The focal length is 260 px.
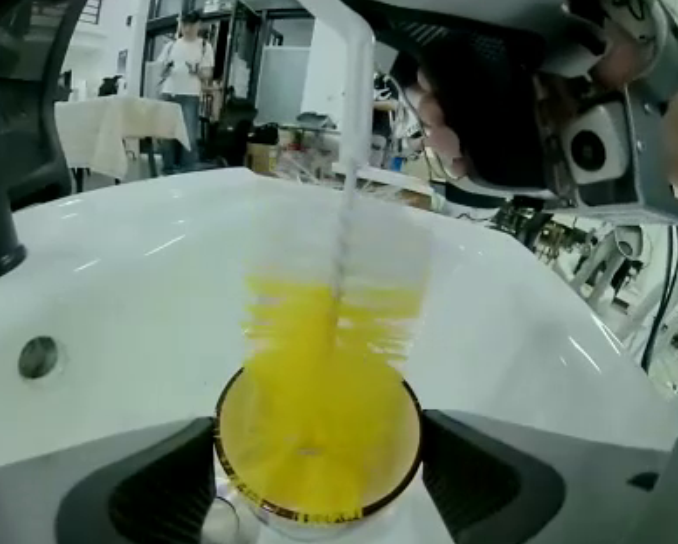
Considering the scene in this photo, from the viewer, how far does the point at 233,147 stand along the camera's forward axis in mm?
2952

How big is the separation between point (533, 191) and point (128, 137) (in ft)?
6.44

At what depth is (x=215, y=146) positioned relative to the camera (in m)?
2.90

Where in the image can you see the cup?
(308, 523)

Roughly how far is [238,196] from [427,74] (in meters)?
0.23

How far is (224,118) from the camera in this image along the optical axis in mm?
2911

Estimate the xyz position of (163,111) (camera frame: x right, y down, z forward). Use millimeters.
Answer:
(-1227, -1188, 1515)

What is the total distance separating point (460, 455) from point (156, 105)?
2.23 meters

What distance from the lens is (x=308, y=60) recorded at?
3.20 metres

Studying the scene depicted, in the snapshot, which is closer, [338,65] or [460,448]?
[460,448]

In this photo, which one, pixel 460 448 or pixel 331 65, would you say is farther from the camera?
pixel 331 65

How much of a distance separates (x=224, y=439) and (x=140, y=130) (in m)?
2.02

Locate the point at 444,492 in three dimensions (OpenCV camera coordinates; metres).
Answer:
(0.042, 0.081, 0.077)

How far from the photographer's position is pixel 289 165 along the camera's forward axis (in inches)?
119.62

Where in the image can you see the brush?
(324, 331)

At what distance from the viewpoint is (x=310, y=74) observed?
3.08 meters

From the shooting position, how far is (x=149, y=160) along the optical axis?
169.3cm

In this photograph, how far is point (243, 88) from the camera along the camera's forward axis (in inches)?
131.97
